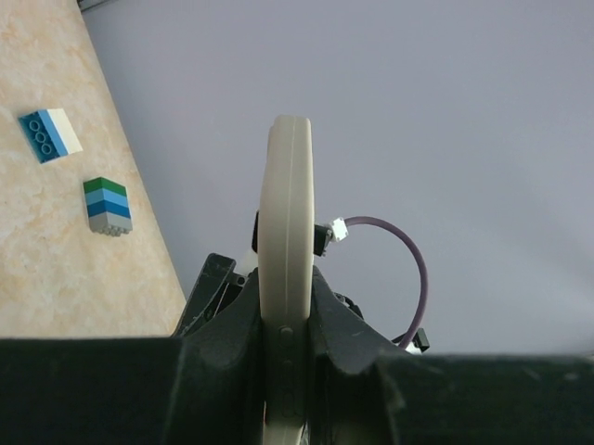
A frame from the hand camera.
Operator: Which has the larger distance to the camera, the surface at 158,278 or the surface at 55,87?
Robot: surface at 158,278
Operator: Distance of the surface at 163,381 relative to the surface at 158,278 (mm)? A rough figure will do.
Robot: 759
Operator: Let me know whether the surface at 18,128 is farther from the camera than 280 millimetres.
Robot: yep
